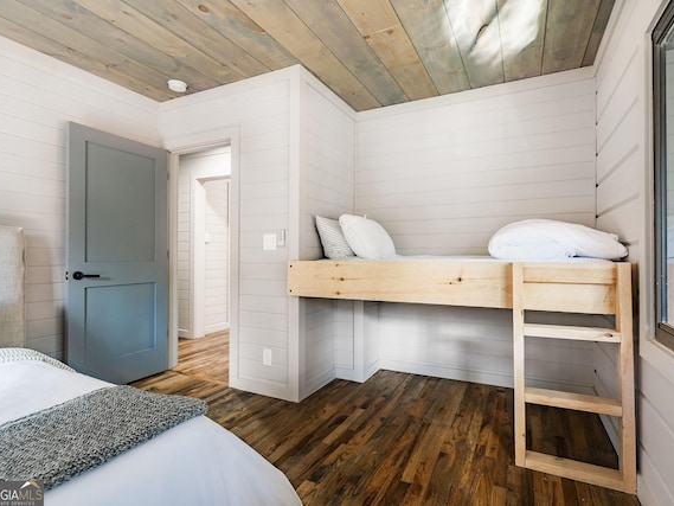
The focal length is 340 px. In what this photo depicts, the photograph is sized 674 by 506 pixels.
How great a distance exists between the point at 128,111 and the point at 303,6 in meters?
1.84

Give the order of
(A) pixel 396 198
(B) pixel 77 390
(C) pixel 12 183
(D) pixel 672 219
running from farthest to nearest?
(A) pixel 396 198 → (C) pixel 12 183 → (D) pixel 672 219 → (B) pixel 77 390

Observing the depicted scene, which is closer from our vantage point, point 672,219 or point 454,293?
point 672,219

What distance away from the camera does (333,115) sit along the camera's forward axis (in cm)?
284

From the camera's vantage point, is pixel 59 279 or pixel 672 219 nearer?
pixel 672 219

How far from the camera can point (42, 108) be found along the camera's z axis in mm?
2352

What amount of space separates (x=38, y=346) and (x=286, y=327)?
63.1 inches

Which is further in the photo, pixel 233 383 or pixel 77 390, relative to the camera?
pixel 233 383

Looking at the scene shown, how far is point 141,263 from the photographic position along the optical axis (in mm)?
2825

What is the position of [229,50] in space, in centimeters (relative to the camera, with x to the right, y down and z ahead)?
(-69, -130, 223)

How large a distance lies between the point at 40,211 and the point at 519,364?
307 centimetres

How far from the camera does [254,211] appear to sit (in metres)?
2.61

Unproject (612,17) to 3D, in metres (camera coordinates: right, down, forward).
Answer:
(1.45, -1.24, 1.77)

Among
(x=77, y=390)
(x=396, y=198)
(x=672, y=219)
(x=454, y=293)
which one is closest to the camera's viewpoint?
(x=77, y=390)

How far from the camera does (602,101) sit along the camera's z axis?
213 centimetres

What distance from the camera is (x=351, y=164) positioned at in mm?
3156

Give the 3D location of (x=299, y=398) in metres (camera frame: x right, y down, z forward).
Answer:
(-0.26, 1.02, 2.41)

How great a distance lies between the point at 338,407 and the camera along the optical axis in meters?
2.33

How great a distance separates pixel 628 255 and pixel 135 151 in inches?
129

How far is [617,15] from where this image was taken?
1701 mm

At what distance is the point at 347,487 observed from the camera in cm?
152

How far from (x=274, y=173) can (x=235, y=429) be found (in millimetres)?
1690

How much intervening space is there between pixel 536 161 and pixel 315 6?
6.11ft
